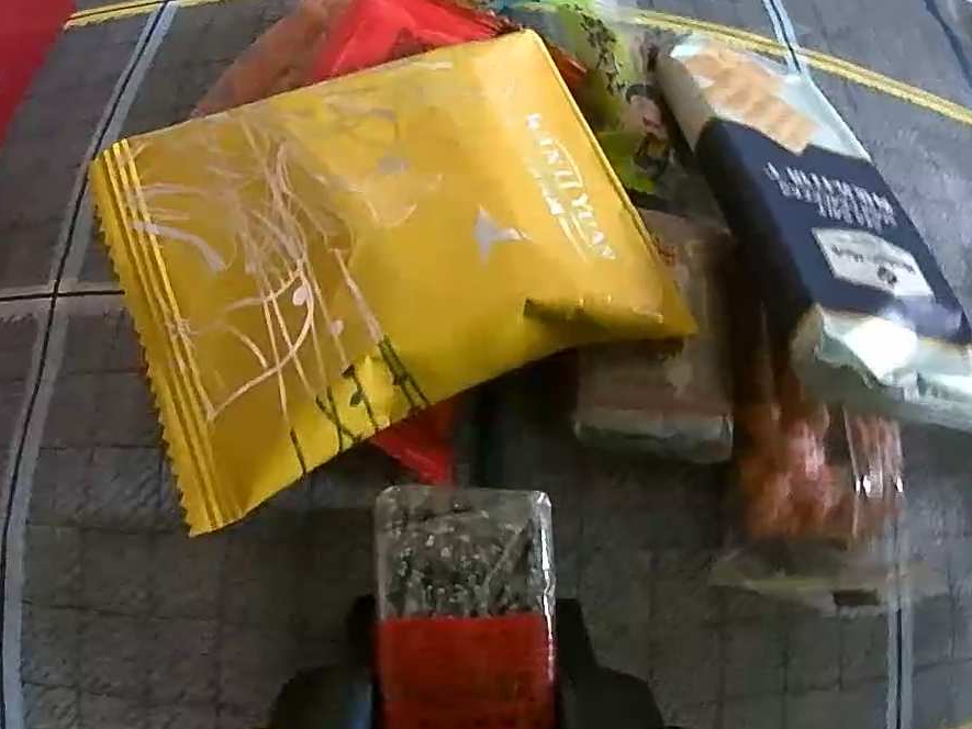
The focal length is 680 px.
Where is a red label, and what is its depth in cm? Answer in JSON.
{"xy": [456, 679], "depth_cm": 9.2}
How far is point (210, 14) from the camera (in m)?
0.163
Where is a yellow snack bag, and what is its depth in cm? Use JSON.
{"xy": [327, 257], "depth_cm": 9.9}
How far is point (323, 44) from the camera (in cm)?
12.5
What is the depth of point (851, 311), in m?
0.106
